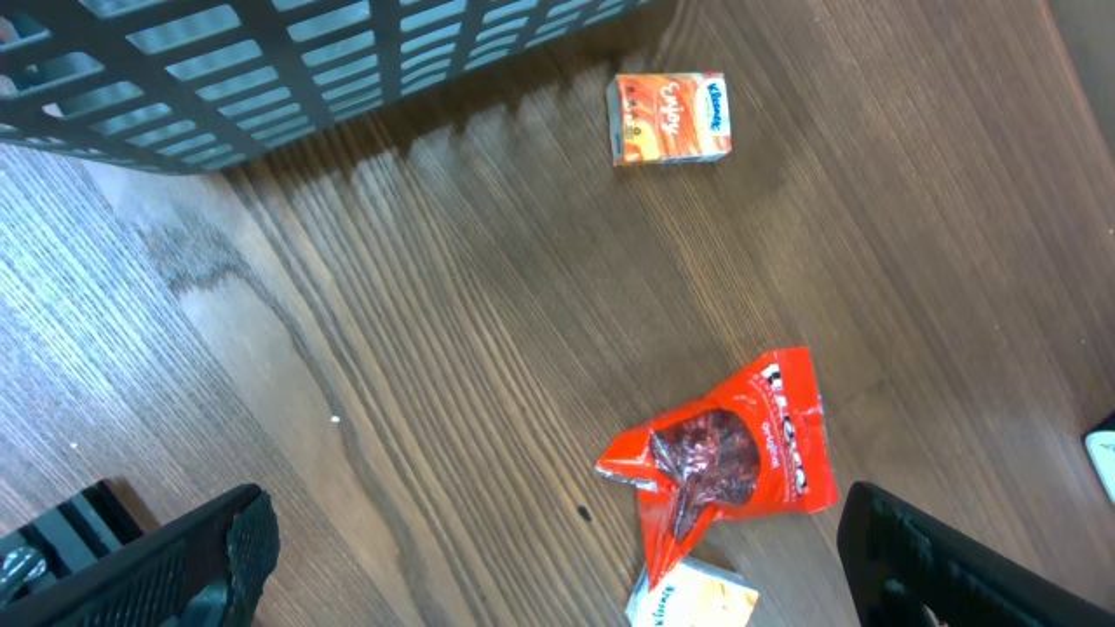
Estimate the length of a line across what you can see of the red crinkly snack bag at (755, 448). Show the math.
Actual size ≈ 13.5 cm
Edges: (639, 503), (821, 418)
Apparent size = √((821 − 639)² + (503 − 418)²) = 201 px
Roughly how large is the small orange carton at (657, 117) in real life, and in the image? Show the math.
Actual size ≈ 7.8 cm
Edges: (609, 120), (729, 115)
Apparent size = √((729 − 609)² + (120 − 115)²) = 120 px
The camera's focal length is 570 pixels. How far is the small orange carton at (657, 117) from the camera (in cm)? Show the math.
Distance = focal length × actual size ÷ apparent size = 570 × 7.8 ÷ 120 = 37.0 cm
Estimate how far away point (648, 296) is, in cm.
37.8
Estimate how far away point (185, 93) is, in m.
0.182
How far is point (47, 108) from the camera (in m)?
0.169
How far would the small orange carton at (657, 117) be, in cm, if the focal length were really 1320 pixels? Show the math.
Distance = focal length × actual size ÷ apparent size = 1320 × 7.8 ÷ 120 = 85.8 cm
